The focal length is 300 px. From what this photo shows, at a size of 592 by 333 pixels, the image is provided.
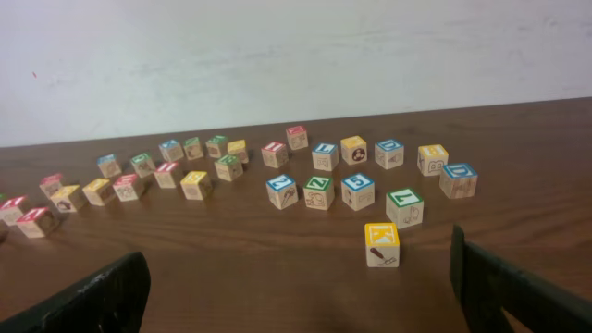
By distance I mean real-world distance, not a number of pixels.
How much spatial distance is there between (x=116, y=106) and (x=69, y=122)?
14.7 cm

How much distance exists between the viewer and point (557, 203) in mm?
330

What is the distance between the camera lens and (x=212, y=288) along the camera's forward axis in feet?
0.992

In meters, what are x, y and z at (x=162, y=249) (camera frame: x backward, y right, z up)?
(-0.364, -0.159, -0.103)

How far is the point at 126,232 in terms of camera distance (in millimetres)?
401

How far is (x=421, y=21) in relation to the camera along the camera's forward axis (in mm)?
509

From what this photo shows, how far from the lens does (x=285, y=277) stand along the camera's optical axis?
30.1 cm

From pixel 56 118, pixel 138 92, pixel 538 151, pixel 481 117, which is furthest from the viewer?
pixel 56 118

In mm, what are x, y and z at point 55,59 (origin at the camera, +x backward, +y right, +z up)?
(-641, -511, 227)

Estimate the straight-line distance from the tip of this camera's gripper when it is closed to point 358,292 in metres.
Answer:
0.206

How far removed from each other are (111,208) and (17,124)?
0.533 metres

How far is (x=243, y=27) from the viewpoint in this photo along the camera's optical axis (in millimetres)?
553

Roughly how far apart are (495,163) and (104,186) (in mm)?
572

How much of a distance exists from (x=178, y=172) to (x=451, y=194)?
39.6cm

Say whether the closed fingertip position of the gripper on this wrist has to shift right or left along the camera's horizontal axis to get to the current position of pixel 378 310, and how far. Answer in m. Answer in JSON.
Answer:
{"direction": "right", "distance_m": 0.074}

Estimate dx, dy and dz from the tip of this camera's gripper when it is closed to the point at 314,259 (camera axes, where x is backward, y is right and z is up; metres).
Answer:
(-0.219, 0.022, -0.064)

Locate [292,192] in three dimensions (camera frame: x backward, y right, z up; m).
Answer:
(-0.390, -0.001, -0.036)

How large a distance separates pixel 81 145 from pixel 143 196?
37.7 cm

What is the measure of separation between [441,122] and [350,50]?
21.0 centimetres

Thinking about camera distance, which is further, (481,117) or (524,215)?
(481,117)

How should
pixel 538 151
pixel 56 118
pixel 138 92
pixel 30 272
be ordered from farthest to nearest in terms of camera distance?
pixel 56 118, pixel 138 92, pixel 538 151, pixel 30 272

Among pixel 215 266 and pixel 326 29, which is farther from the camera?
pixel 326 29

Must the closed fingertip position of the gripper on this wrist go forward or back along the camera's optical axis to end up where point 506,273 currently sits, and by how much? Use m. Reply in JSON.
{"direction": "back", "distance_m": 0.024}

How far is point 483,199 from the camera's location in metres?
0.352

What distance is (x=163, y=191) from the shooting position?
0.477m

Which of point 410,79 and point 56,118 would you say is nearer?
point 410,79

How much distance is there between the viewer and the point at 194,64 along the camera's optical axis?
603 millimetres
